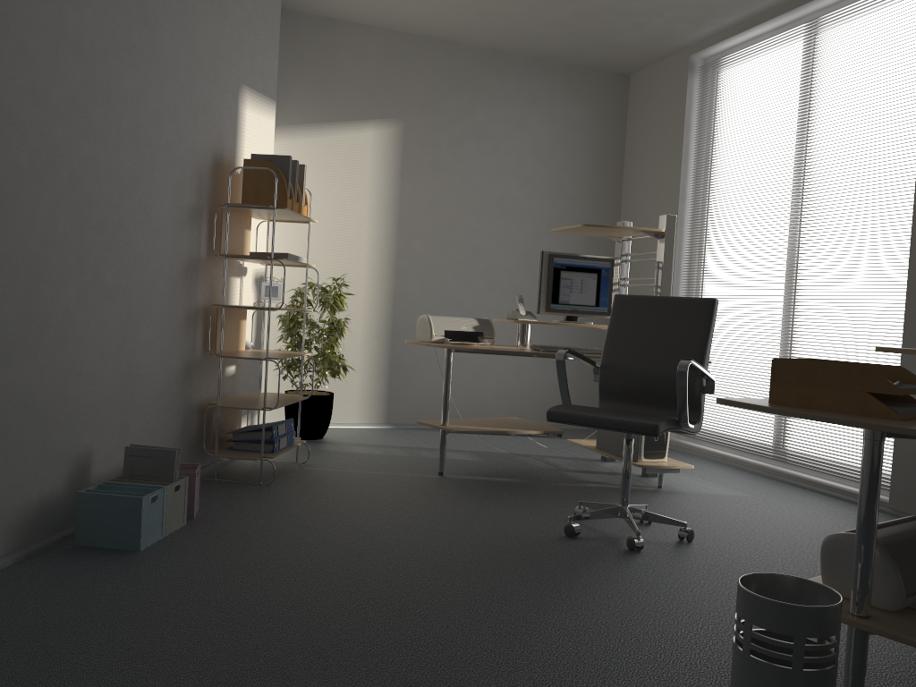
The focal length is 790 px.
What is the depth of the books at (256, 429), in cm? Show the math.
Edge pixels: (232, 436), (294, 426)
Physical size: about 33.8 cm
Size in the image = sqrt((294 - 232)^2 + (436 - 426)^2) = 63 px
Depth = focal length * physical size / size in the image = 790 * 33.8 / 63 = 423.8 cm
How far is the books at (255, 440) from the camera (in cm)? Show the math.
Edge pixels: (227, 441), (295, 434)
Physical size: about 36.5 cm
Size in the image = sqrt((295 - 227)^2 + (441 - 434)^2) = 68 px
Depth = focal length * physical size / size in the image = 790 * 36.5 / 68 = 424.0 cm
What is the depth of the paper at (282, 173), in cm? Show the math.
Edge pixels: (276, 154), (277, 205)
Physical size: about 26.3 cm
Size in the image = sqrt((277 - 276)^2 + (205 - 154)^2) = 51 px
Depth = focal length * physical size / size in the image = 790 * 26.3 / 51 = 407.4 cm
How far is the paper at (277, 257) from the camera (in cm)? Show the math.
Edge pixels: (249, 253), (303, 259)
Physical size: about 29.6 cm
Size in the image = sqrt((303 - 249)^2 + (259 - 253)^2) = 54 px
Depth = focal length * physical size / size in the image = 790 * 29.6 / 54 = 433.0 cm
